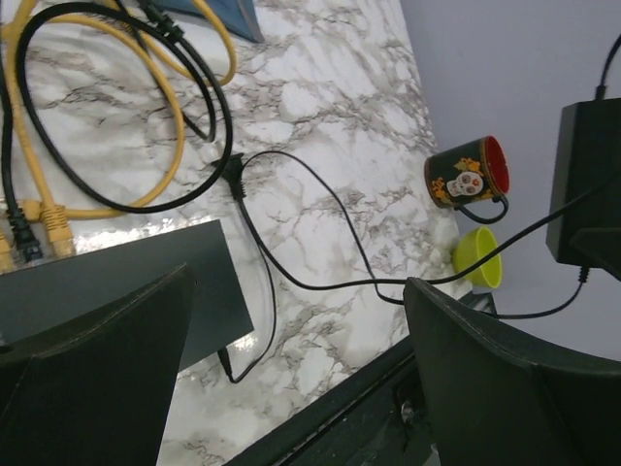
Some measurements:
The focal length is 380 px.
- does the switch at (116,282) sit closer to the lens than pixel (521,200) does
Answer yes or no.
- Yes
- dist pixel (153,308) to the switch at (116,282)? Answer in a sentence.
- It comes to 15.9 cm.
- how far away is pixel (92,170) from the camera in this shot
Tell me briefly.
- 27.6 cm, roughly.
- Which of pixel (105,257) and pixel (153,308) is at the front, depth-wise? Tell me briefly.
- Looks like pixel (153,308).
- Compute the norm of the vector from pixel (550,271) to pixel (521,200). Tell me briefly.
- Somewhere around 14.2 cm.
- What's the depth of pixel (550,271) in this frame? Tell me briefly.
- Roughly 70.0 cm.
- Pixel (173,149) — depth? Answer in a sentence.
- It's roughly 32.7 cm from the lens.
